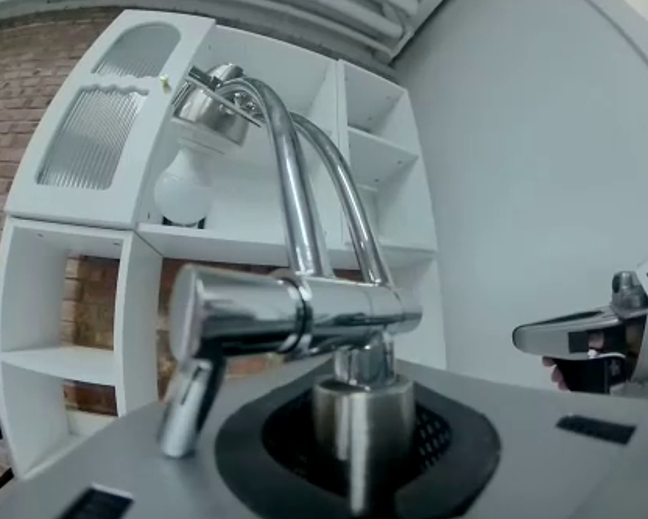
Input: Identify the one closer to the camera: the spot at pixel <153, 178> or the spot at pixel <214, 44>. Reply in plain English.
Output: That's the spot at pixel <153, 178>.
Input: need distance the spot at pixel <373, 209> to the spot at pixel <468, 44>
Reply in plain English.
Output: That's roughly 37.9 inches.
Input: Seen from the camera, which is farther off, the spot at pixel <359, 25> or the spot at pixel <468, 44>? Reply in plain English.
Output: The spot at pixel <359, 25> is further away.
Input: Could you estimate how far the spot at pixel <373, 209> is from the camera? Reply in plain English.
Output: 33.1 inches or so.
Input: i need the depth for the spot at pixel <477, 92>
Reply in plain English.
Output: Roughly 28.8 inches from the viewpoint.
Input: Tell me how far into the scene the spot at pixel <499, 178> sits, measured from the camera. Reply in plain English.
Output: 27.5 inches, roughly.
